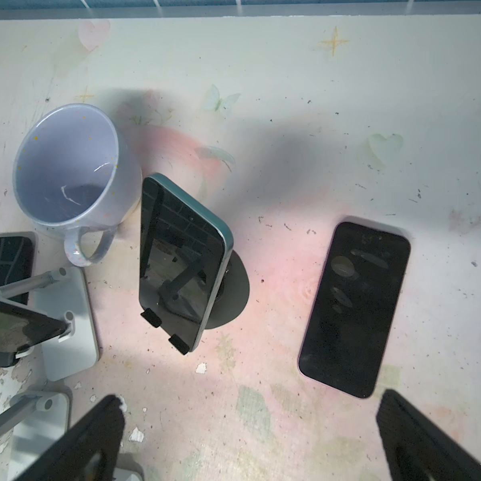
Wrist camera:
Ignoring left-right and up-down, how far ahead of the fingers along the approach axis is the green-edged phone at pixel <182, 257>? 10.5 centimetres
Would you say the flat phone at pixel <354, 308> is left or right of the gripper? right
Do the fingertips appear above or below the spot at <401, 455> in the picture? above
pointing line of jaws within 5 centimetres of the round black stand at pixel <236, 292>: no
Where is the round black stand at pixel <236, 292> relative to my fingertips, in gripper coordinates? left: 0.7 centimetres, down: 7.9 centimetres and forward: 17.7 centimetres
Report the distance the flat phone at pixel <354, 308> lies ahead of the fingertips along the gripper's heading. 14.3 centimetres
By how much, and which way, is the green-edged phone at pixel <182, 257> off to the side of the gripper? left: 4.2 centimetres
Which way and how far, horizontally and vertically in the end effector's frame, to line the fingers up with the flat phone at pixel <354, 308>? right: 10.5 centimetres and down: 7.3 centimetres
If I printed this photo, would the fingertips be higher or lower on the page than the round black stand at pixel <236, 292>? lower
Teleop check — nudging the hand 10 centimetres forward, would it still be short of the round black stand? yes
